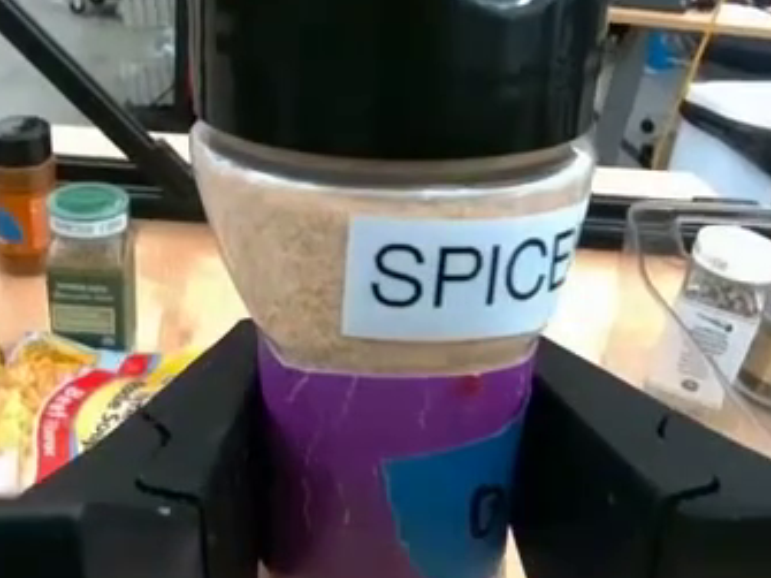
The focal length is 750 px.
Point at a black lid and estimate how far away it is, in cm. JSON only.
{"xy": [399, 24], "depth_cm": 6.3}
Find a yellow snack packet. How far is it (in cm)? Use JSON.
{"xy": [72, 388], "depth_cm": 36.7}
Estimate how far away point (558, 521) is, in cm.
7.8
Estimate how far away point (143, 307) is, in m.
0.507
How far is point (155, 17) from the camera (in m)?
2.647
